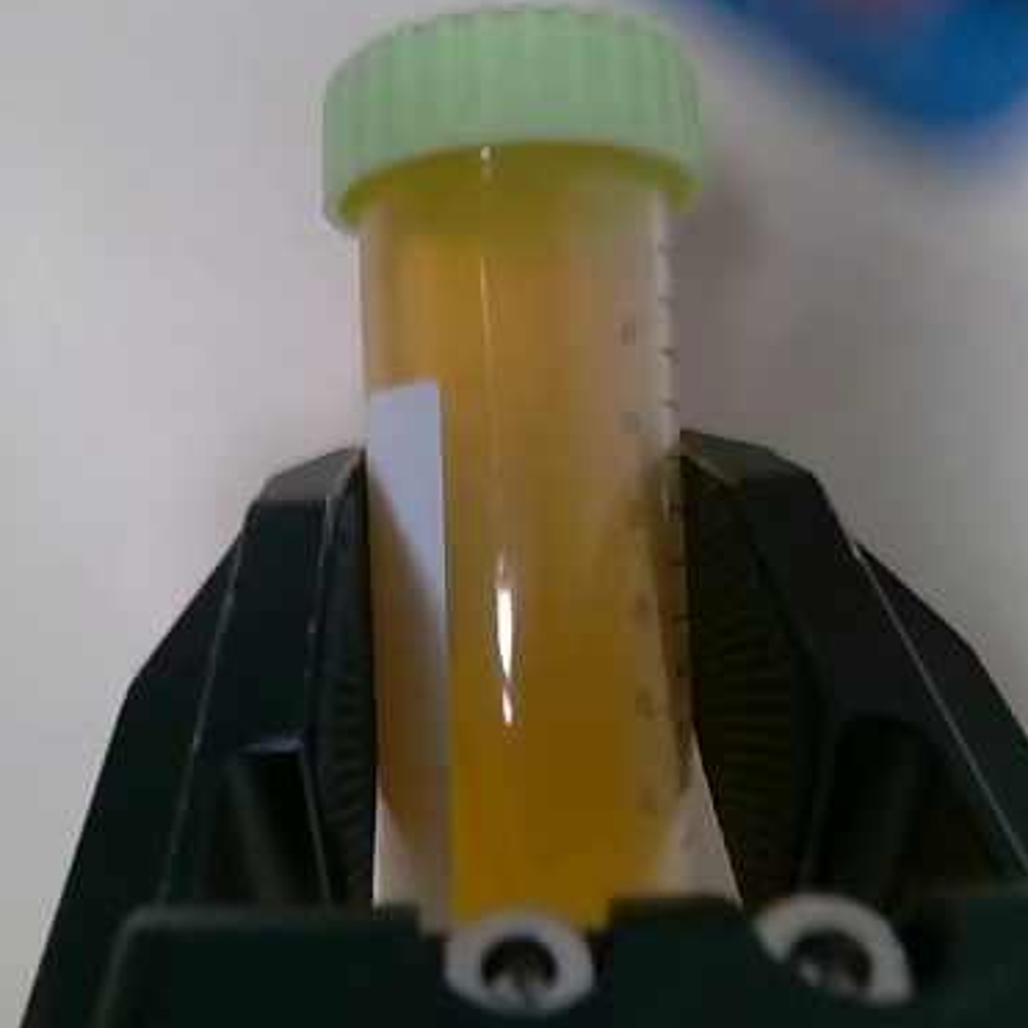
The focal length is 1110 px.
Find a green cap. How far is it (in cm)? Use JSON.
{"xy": [496, 75], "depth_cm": 8.4}
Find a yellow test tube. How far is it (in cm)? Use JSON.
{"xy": [512, 150], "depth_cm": 8.5}
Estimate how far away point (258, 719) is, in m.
0.065
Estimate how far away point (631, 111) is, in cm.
8.6
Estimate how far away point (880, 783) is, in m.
0.066
